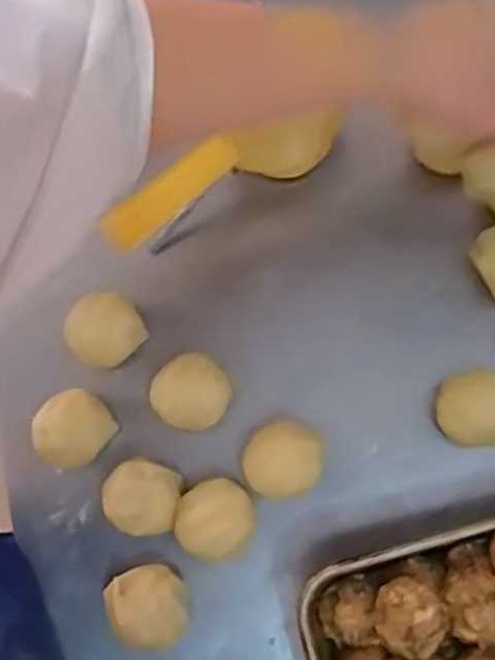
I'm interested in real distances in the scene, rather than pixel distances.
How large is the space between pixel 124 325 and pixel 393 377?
21.0 cm

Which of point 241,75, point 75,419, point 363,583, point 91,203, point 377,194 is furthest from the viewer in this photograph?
point 377,194

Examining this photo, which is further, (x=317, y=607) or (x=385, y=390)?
(x=385, y=390)

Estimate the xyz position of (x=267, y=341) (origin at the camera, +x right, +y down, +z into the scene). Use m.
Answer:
(0.017, 0.009, 0.586)

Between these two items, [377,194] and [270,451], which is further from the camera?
[377,194]

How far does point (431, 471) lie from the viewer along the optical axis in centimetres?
52.5

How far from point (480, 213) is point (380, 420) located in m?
0.182

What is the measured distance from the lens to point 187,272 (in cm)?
60.1

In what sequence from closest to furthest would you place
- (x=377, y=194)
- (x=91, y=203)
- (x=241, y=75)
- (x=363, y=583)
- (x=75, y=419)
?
(x=91, y=203) → (x=241, y=75) → (x=363, y=583) → (x=75, y=419) → (x=377, y=194)

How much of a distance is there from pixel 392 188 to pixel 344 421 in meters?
0.191

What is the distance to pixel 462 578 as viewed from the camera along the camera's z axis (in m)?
0.441

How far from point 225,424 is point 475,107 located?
294 millimetres

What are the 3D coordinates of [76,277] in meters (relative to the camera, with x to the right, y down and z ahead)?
(-0.123, -0.038, 0.539)

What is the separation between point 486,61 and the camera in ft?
1.316

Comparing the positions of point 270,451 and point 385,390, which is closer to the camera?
point 270,451

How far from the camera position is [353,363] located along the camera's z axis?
0.572 meters

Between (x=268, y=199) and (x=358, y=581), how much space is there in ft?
1.004

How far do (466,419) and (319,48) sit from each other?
26.9 centimetres

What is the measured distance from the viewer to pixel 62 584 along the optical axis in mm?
533

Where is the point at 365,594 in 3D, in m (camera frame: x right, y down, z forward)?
(0.077, 0.171, 0.464)

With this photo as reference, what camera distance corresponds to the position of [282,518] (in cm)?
52.9

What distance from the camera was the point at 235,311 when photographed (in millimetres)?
598

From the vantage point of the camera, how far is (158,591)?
49.8cm
